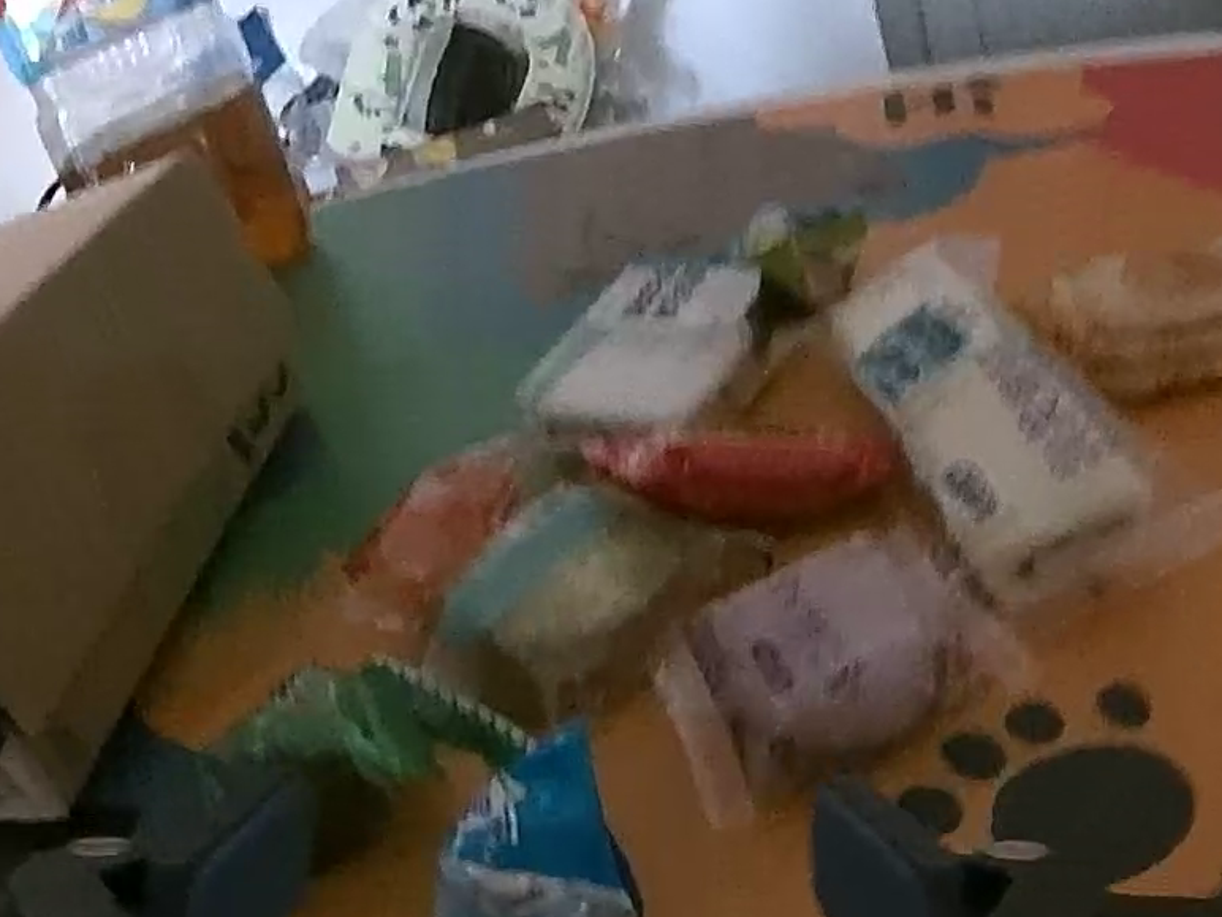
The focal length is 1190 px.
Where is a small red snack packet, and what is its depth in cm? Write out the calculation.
Location: (711, 475)
Endpoints: (605, 479), (891, 479)
Apparent size = 891 − 605 = 286 px
Actual size ≈ 6.5 cm
Distance from the camera = focal length × actual size ÷ apparent size = 1190 × 6.5 ÷ 286 = 27.0 cm
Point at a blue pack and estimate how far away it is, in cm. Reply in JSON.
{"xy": [535, 890], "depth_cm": 13.4}
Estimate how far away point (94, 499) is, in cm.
28.3
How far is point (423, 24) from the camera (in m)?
1.604
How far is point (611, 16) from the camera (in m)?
1.671
